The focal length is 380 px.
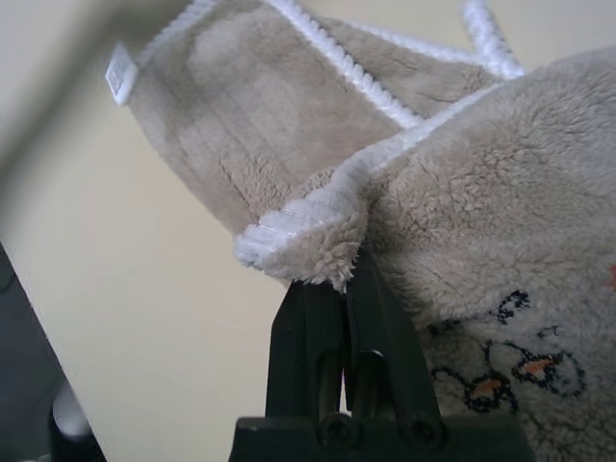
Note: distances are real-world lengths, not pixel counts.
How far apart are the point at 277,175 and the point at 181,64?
4.79 inches

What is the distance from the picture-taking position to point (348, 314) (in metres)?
0.091

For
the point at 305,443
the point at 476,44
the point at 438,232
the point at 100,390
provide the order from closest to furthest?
the point at 305,443 < the point at 438,232 < the point at 476,44 < the point at 100,390

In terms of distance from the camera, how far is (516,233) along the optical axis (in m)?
0.115

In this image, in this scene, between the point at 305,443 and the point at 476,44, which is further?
the point at 476,44

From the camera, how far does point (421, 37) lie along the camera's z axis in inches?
7.43

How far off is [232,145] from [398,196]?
0.112 m

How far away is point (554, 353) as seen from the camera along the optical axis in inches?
4.18

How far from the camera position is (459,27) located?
0.593 feet

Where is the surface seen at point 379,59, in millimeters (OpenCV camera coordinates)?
(40, -90, 197)

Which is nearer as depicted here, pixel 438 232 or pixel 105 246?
pixel 438 232

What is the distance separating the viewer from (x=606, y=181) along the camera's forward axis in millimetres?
112

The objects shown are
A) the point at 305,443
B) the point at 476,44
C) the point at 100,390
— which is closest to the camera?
the point at 305,443

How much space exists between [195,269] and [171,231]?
0.032m

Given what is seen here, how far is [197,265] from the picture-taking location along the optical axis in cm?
23.0

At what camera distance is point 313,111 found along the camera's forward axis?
0.683 feet

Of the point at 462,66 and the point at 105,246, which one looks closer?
the point at 462,66

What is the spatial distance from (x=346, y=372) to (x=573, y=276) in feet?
0.240

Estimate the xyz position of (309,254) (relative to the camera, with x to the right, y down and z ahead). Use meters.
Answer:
(0.002, 0.006, 0.102)

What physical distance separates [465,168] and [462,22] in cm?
10.4

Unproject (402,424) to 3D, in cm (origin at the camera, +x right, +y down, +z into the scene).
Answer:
(1.7, 3.3, 6.3)

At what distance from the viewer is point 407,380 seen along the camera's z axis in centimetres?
7.3

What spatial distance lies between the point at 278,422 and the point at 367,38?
0.644 feet
